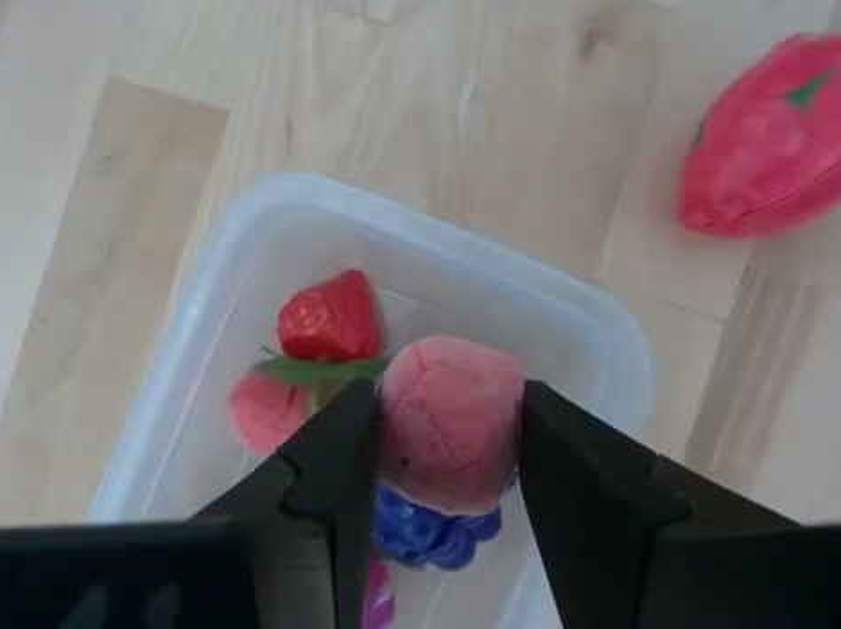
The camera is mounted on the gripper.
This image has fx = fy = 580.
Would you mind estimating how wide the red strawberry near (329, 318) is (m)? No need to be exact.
0.03 metres

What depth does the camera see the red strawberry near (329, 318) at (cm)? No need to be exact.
17 centimetres

